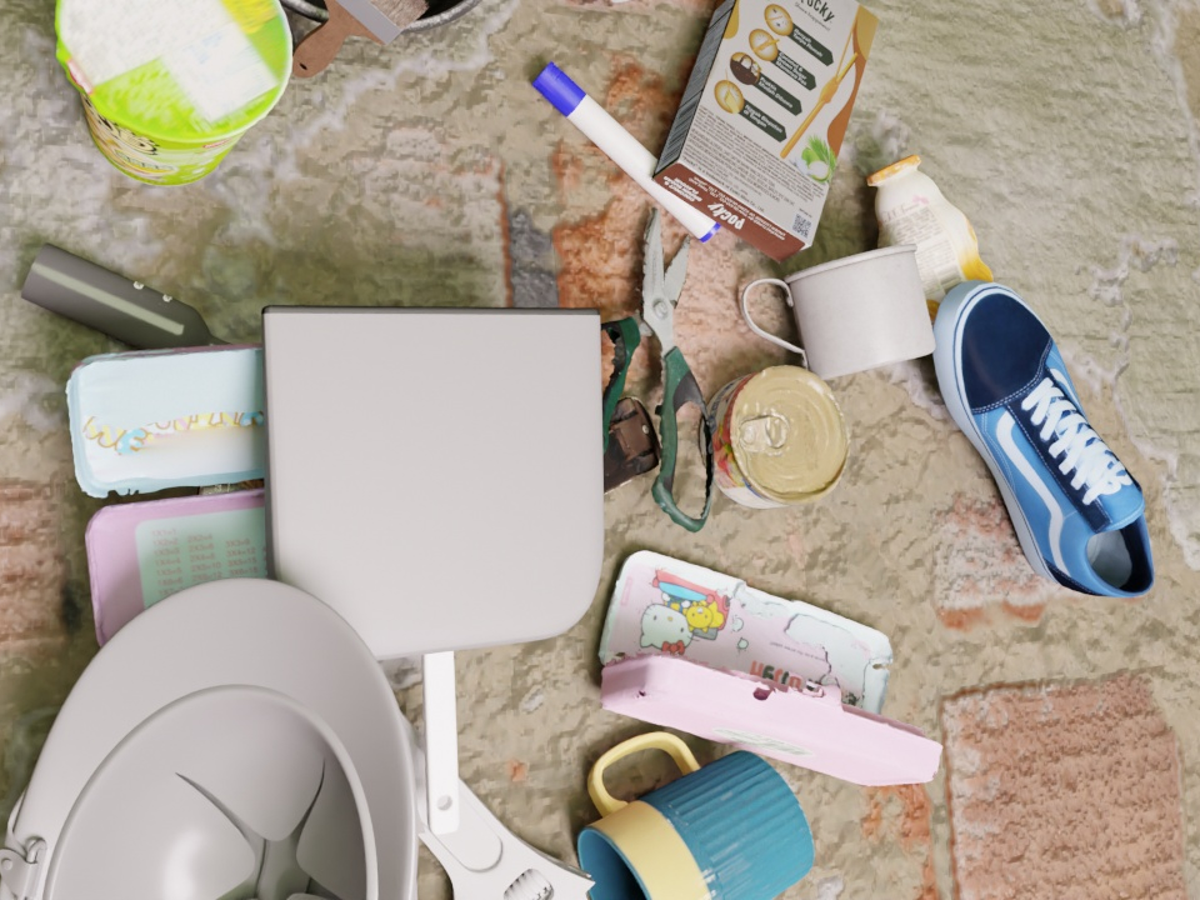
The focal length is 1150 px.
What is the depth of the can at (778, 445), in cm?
70.5
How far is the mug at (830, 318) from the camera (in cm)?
71.8
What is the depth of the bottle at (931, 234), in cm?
75.7
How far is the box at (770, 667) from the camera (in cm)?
67.2
